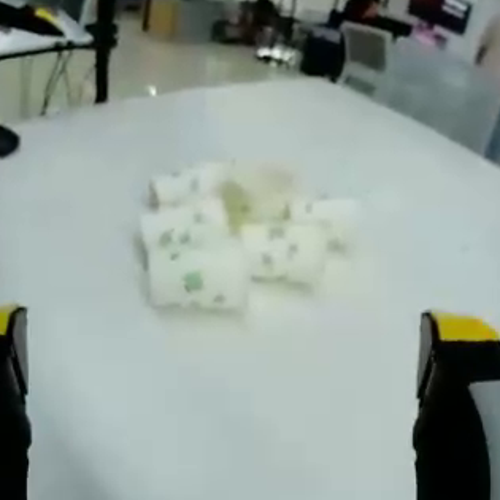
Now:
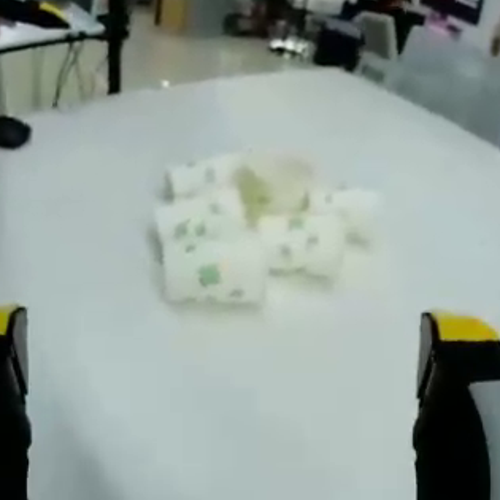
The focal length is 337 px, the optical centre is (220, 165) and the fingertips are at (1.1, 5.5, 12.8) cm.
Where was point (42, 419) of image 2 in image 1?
[40, 420]
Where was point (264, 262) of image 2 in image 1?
[246, 270]
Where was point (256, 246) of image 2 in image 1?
[238, 255]
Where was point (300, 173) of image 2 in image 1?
[282, 183]
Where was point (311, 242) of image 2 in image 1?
[292, 250]
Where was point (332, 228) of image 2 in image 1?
[313, 237]
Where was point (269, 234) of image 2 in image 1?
[251, 242]
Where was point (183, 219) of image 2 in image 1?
[168, 228]
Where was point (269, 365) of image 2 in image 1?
[251, 368]
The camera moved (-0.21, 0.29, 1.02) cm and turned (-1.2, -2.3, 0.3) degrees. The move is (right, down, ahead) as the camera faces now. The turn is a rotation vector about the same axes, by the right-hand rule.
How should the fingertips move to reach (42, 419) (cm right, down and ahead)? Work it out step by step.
Same point in image 1: (40, 420)
Lens distortion: too large to triangulate
Estimated depth ≈ 16.5 cm
Right of the camera ≈ -12.9 cm
Down from the camera ≈ 18.5 cm
Offset = (right, down, depth) - fingertips = (-12.9, 18.5, 16.5) - (1.1, 5.5, 12.8) = (-14.0, 13.0, 3.7) cm
Between the fingers? no
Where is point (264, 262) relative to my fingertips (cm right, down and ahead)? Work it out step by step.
Same point in image 1: (246, 270)
Lens distortion: small
Without the rotation = (246, 270) rotated by (1.2, 2.3, -0.3) degrees = (260, 263)
Parallax in x = 260 - 264 = -4 px, too small to triangulate
Estimated depth ≈ 26.4 cm
Right of the camera ≈ 3.6 cm
Down from the camera ≈ 7.9 cm
Offset = (right, down, depth) - fingertips = (3.6, 7.9, 26.4) - (1.1, 5.5, 12.8) = (2.5, 2.4, 13.6) cm
Between the fingers? no
